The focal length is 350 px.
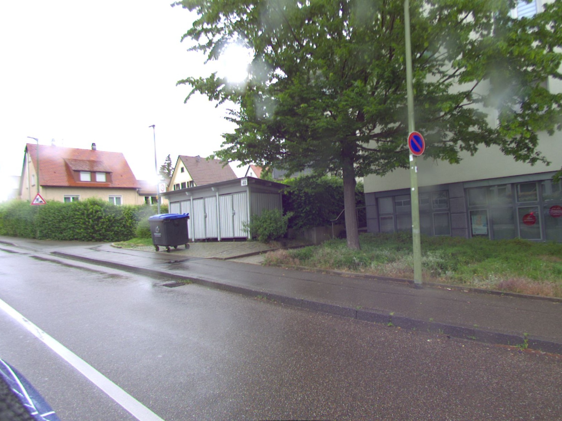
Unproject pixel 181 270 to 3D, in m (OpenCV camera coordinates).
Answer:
(-3.47, 2.06, 12.48)

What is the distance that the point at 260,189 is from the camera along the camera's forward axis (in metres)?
13.2

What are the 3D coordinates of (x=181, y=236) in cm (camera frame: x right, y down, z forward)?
(-351, 91, 1262)

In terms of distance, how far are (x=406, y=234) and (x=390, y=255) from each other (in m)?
3.22

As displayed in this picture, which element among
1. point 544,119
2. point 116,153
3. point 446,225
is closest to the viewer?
point 544,119

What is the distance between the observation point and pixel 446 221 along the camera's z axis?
11729mm

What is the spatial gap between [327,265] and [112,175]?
43.6m

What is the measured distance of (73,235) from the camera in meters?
21.6

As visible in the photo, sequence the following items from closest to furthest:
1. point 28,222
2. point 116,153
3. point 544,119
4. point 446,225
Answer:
point 544,119 → point 446,225 → point 28,222 → point 116,153

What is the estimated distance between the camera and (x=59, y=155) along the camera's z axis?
140ft

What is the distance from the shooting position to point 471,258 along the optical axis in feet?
23.6

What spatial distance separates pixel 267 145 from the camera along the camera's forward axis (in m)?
8.79

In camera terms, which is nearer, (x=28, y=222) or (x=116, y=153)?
(x=28, y=222)

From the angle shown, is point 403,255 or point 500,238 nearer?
point 403,255

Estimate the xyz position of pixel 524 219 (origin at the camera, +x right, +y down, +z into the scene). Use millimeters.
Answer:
(7338, 272, 10254)

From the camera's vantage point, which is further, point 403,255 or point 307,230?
point 307,230

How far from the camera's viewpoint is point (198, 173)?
55254 millimetres

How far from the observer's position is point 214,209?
14.0m

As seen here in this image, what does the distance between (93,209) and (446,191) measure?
19.6 m

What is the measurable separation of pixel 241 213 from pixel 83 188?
115 feet

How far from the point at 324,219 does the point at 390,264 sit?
6.55 meters

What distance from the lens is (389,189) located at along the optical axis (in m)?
12.7

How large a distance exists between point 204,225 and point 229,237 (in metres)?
1.58
